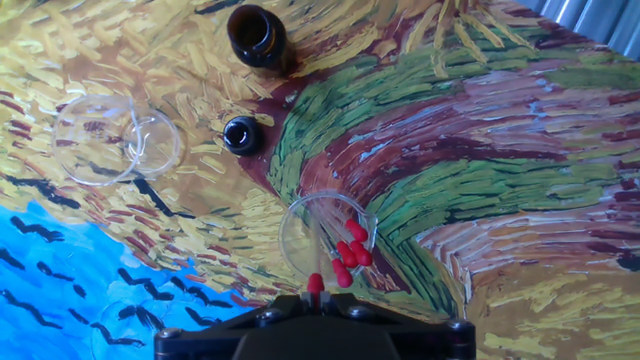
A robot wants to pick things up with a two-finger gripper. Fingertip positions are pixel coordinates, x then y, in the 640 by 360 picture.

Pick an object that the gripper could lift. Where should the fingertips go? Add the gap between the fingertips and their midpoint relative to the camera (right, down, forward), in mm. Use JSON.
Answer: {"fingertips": [[240, 165], [250, 107]], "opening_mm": 66, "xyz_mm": [-87, -44, 507]}

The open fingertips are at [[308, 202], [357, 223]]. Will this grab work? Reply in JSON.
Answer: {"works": false, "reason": "finger_hits_object"}

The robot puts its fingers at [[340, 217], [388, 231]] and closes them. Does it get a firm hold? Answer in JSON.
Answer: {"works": false, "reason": "slips"}

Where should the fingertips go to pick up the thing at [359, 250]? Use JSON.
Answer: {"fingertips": [[329, 243], [379, 265]]}

